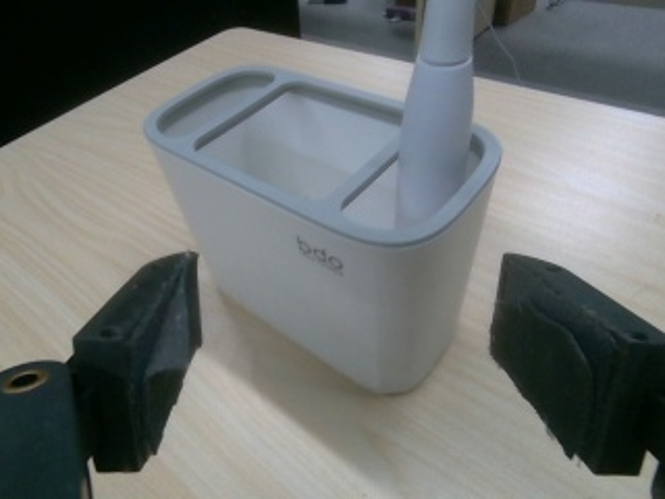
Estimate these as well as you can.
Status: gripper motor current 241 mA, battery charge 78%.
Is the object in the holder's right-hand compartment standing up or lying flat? It is standing up.
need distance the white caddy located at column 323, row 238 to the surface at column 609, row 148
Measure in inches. ~11.5 inches
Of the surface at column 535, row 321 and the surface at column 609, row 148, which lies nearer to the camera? the surface at column 535, row 321
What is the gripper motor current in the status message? 241 mA
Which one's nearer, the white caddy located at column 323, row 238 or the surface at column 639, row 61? the white caddy located at column 323, row 238
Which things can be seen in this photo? A white holder with a grey rim, a pale grey handle-like object in it, a light wooden table and two dark gripper fingers are in view.
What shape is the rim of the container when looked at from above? A rectangle with rounded corners
